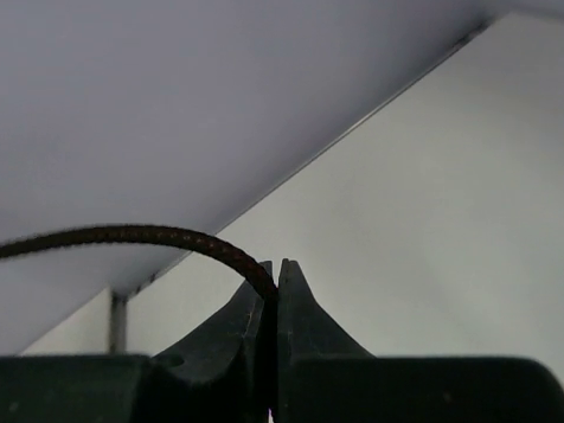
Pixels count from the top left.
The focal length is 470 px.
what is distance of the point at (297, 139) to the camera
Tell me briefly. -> 28.3 inches, roughly.
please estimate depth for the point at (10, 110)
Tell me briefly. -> It's roughly 23.9 inches from the lens.
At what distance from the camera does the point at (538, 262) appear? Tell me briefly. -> Depth: 14.3 inches.
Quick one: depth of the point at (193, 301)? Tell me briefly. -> Close to 24.1 inches.
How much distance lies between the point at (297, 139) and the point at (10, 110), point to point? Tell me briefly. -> I get 15.4 inches.
